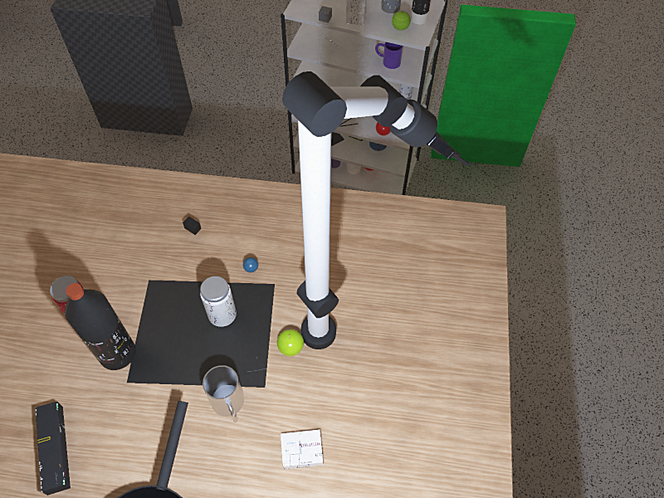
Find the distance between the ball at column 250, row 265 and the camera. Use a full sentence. The distance between the lens and the ball at column 250, row 265 is 1.61 m.
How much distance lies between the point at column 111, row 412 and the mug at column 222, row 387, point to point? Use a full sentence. From the point at column 111, row 412 to the mug at column 222, row 387 it is 0.25 m.
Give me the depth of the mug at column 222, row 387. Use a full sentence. In this image, the depth of the mug at column 222, row 387 is roughly 1.47 m.
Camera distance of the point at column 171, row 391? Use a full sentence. The point at column 171, row 391 is at a depth of 1.47 m.
